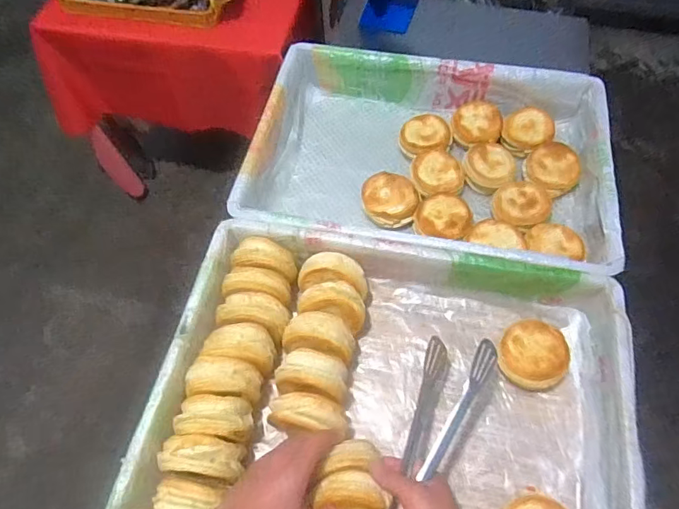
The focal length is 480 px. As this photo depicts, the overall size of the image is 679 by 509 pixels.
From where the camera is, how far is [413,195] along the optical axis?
2.754 feet

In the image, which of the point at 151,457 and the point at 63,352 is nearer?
the point at 151,457

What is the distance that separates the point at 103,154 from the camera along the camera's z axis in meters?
1.76

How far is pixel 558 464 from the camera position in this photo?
2.155 ft

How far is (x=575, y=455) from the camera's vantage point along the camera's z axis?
25.88 inches

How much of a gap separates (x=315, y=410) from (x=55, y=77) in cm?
137.4

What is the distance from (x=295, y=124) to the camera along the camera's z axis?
0.94 meters

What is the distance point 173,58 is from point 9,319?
3.477 ft

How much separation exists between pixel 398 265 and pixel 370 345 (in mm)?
132

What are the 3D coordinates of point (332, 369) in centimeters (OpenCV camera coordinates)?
(-0.8, 15.1, 64.4)

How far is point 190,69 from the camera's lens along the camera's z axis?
1373mm

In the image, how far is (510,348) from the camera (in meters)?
0.70

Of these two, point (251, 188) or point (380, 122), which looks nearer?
point (251, 188)

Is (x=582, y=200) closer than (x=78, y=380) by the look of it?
Yes

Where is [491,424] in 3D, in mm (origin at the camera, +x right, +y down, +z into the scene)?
(219, 242, 685)

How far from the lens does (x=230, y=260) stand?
2.458 ft

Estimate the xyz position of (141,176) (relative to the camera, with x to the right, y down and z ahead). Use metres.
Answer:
(-0.775, -0.307, 1.915)

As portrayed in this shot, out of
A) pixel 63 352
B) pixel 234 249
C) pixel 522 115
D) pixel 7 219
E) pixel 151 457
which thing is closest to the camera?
pixel 151 457

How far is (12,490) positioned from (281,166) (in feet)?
4.64

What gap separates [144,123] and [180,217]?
0.39 meters

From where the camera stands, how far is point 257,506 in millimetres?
504

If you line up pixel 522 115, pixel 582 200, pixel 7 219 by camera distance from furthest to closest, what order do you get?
pixel 7 219 → pixel 522 115 → pixel 582 200

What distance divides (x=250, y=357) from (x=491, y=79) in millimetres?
668
